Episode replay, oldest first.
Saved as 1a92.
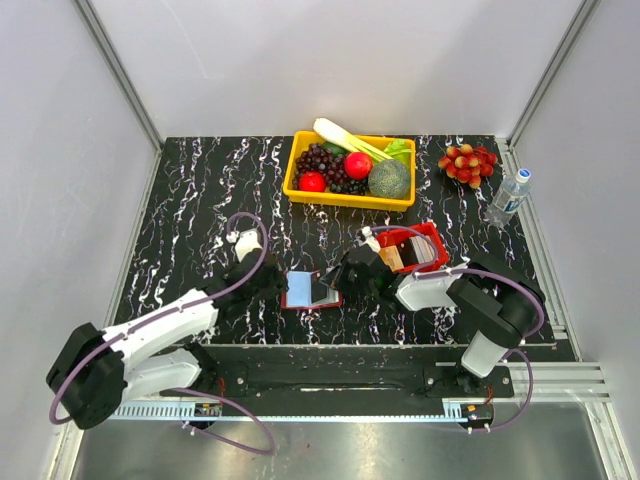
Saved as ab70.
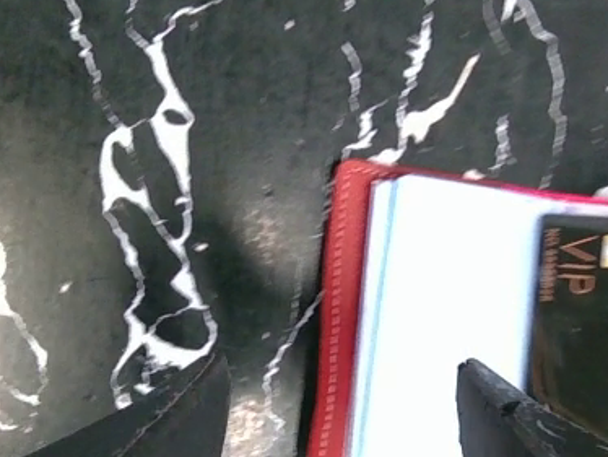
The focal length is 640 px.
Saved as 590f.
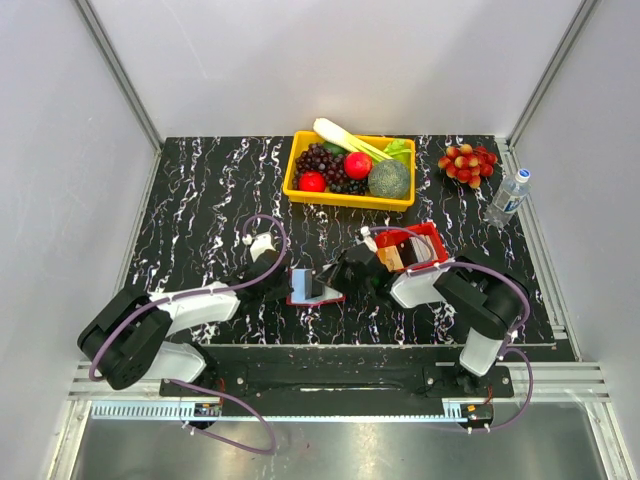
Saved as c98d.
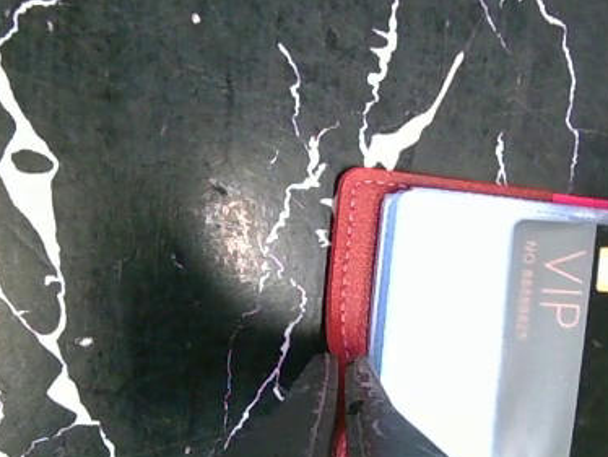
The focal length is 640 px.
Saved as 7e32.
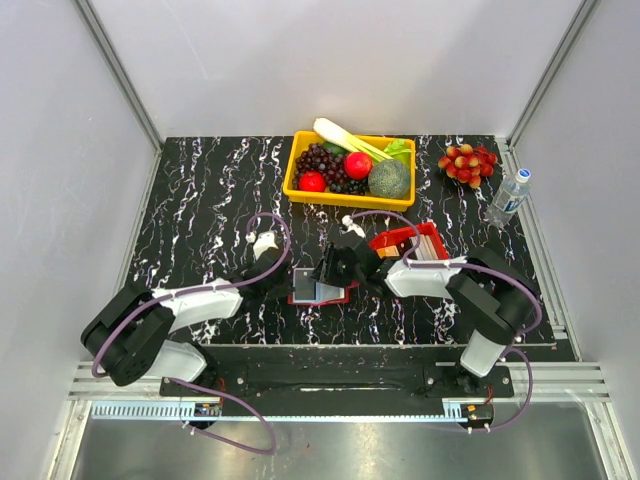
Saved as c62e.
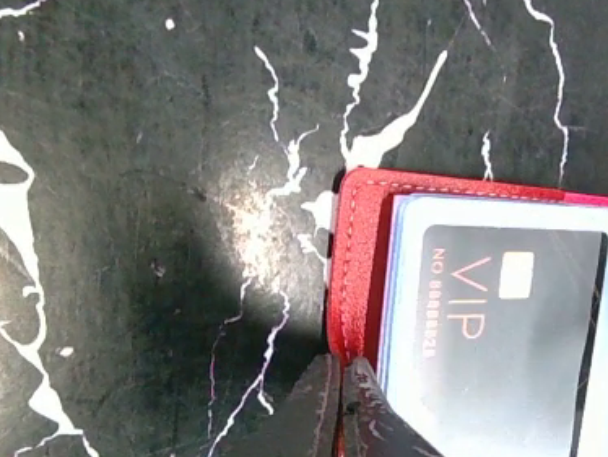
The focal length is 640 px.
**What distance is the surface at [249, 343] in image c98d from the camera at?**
14 cm.

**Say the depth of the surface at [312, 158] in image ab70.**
20 cm.

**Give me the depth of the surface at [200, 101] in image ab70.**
19 cm.

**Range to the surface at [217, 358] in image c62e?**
14 cm.

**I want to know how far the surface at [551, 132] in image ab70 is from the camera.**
22 cm.

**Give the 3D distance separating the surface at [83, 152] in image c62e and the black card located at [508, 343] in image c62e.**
11 cm.

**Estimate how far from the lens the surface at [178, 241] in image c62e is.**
14 cm.

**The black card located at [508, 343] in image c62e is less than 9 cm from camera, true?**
No.

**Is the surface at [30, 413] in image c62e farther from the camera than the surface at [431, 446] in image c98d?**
Yes.

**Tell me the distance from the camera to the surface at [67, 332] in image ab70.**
18 cm.

